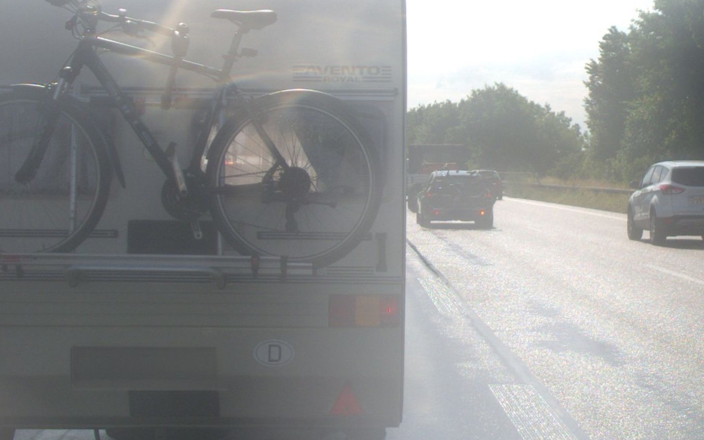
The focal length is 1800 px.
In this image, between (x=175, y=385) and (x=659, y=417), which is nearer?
(x=175, y=385)

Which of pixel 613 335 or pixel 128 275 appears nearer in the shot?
pixel 128 275

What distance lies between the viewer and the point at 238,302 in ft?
24.0

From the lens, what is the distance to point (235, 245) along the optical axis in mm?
7181

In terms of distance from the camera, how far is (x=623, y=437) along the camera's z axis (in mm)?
10204

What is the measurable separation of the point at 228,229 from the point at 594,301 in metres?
13.5

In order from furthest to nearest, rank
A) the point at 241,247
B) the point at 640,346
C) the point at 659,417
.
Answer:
the point at 640,346 → the point at 659,417 → the point at 241,247

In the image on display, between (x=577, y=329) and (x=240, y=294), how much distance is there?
30.8 feet

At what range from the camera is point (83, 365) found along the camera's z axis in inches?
290

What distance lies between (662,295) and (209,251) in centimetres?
1448

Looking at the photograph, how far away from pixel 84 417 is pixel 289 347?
0.90m

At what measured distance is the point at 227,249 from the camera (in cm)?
713

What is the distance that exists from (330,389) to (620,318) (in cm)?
1097

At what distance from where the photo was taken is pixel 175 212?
720 centimetres

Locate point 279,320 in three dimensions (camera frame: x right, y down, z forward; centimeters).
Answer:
(-30, 41, 738)

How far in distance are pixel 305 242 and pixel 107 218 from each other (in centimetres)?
80

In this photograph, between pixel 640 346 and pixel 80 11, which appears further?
pixel 640 346

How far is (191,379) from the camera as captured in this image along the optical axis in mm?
7562

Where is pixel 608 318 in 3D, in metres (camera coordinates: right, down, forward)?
(2.59, 0.98, 18.05)

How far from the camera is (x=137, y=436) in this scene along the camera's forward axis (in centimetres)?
756

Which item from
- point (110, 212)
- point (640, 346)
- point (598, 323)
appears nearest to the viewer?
point (110, 212)

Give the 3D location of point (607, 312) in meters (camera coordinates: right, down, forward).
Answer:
(2.66, 0.96, 18.70)

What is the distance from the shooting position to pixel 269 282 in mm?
7061
